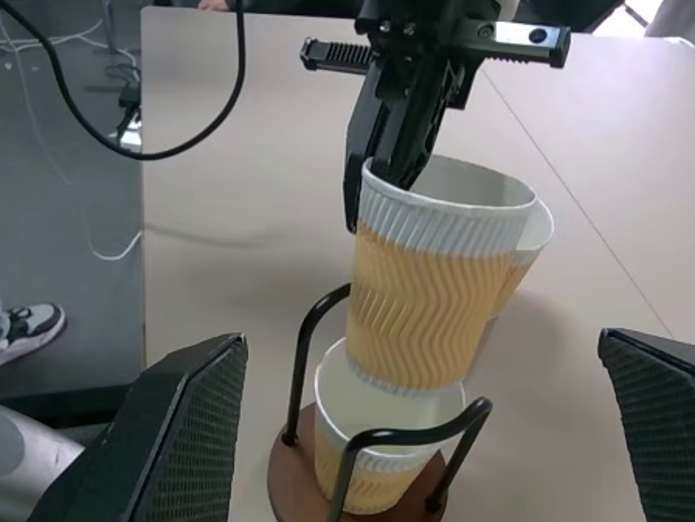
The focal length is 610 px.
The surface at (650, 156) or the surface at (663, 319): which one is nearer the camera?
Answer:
The surface at (663, 319).
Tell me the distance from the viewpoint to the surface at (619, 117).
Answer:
708 millimeters.
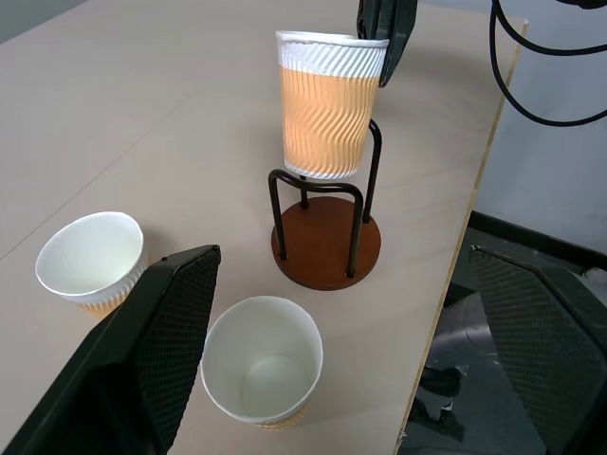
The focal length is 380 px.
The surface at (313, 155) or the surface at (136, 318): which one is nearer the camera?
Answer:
The surface at (136, 318).
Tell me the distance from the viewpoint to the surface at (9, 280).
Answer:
350 millimeters.
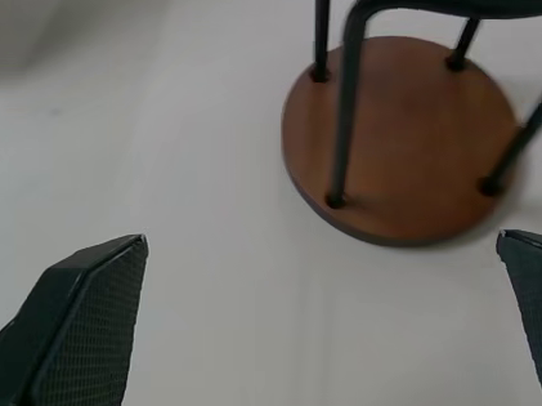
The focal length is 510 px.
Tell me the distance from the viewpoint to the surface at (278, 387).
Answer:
189 millimeters.
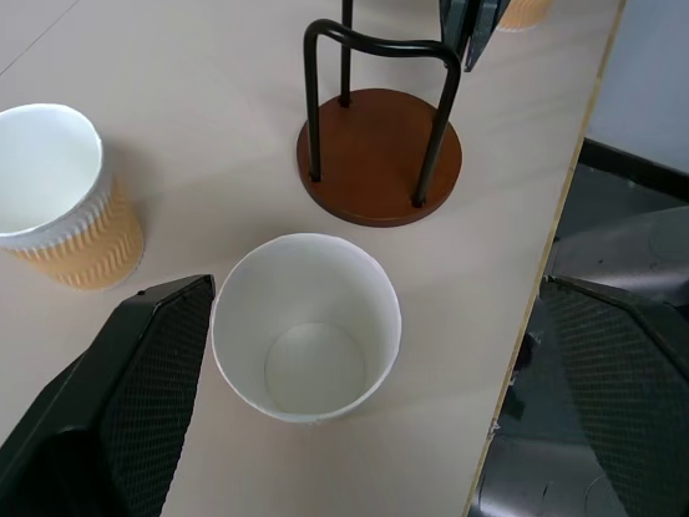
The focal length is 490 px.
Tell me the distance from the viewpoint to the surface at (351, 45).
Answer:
179 millimeters.
